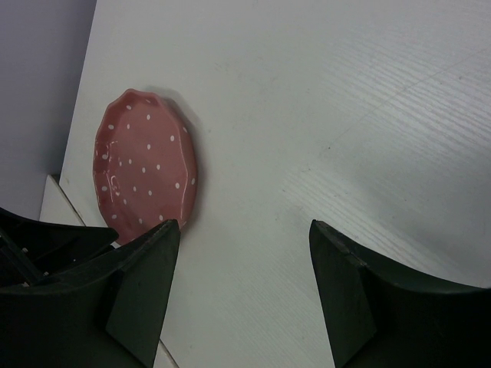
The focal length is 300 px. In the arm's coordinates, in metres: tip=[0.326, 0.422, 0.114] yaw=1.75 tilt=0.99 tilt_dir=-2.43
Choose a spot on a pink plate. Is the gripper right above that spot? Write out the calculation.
Pink plate: at (146, 172)
Spot straight below the gripper: (329, 204)
Gap right in the image ≈ -0.225 m
Gap up in the image ≈ 0.025 m
Image right, in the arm's axes = (cos(yaw), sin(yaw)) = (cos(1.75), sin(1.75)) = (-0.178, 0.984)
Image up, in the arm's axes = (-sin(yaw), cos(yaw)) = (-0.984, -0.178)
Move = gap right × image right + gap up × image up = -0.225 × (-0.178, 0.984) + 0.025 × (-0.984, -0.178) = (0.015, -0.226) m
Target = tip + move = (0.326, 0.422) + (0.015, -0.226) = (0.341, 0.196) m
Length of the move = √(0.015² + (-0.226)²) = 0.226 m
Lined up (within 0.02 m)? 0.226 ≥ 0.02, so no
